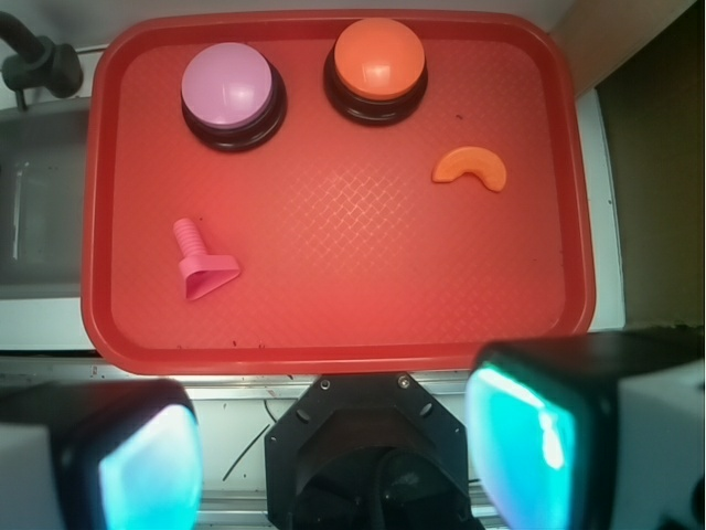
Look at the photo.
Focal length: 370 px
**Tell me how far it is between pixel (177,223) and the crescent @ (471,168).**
24.4 cm.

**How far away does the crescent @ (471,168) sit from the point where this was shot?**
29.9 cm.

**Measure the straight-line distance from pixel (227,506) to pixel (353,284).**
21.4 cm.

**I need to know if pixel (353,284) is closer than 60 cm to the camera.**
Yes.

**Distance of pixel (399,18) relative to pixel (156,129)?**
22.9 cm.

